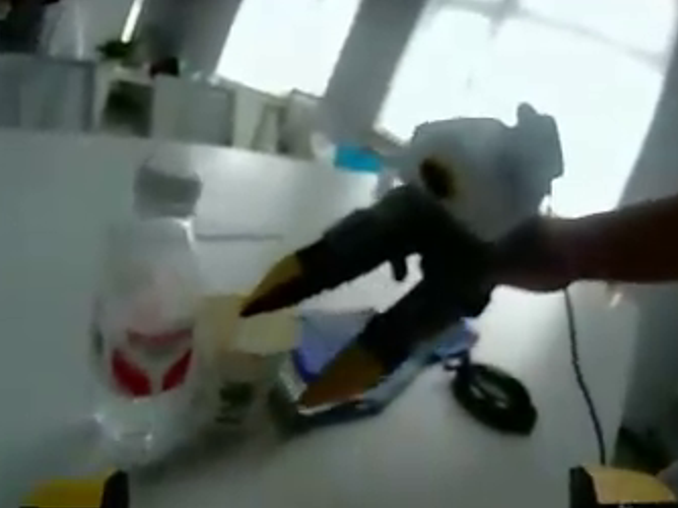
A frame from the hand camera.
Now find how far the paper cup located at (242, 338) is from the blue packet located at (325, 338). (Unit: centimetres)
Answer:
Best guess: 17.8 cm.
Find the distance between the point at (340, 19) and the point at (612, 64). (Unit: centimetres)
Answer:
About 215.2 cm.
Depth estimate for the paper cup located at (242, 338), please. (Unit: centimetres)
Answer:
Approximately 25.7 cm.
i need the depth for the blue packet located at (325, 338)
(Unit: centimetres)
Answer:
It's 42.6 cm away.
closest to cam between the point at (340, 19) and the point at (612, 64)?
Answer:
Looks like the point at (612, 64).
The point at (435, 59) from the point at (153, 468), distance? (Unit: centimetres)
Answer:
Roughly 304.9 cm.
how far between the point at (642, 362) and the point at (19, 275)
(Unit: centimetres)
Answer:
That's roughly 261.7 cm.
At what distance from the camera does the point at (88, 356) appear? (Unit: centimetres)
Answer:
28.9 cm or so.
